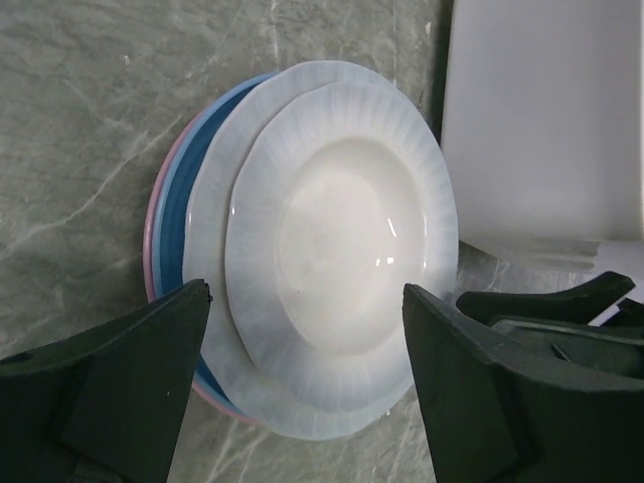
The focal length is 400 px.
point (51, 110) depth estimate	170 millimeters
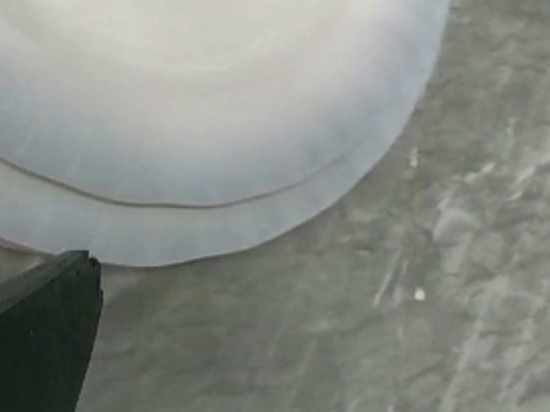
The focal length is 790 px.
point (385, 305) depth estimate	313 millimeters
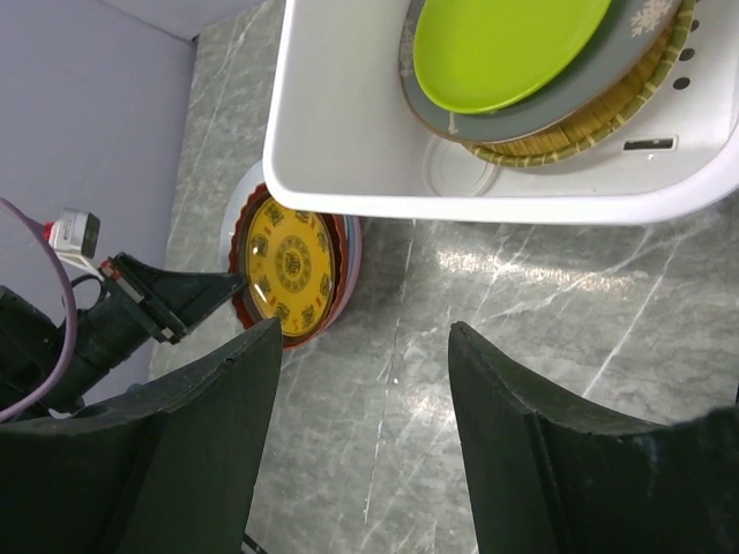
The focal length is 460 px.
point (174, 189) depth estimate	763 millimeters
